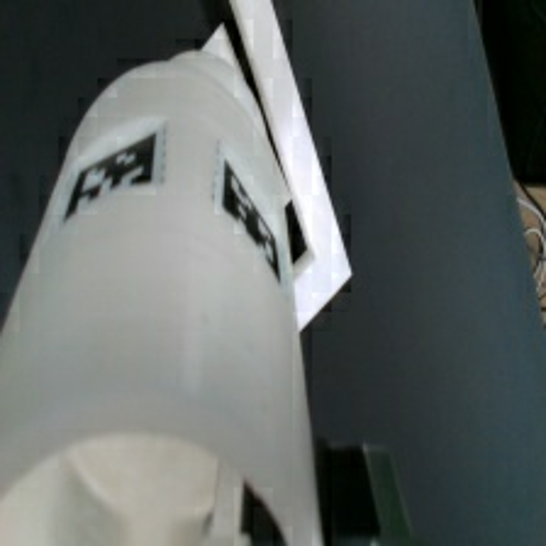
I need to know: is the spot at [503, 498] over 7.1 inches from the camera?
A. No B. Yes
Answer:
B
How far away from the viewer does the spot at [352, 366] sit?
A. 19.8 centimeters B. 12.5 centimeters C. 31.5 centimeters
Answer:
C
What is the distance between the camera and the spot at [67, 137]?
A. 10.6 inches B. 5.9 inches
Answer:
A
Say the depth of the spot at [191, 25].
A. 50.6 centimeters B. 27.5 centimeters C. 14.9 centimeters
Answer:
B
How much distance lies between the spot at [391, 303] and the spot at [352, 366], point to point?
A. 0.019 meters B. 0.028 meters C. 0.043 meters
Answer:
C
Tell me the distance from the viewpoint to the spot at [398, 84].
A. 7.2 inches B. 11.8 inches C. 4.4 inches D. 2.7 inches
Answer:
B
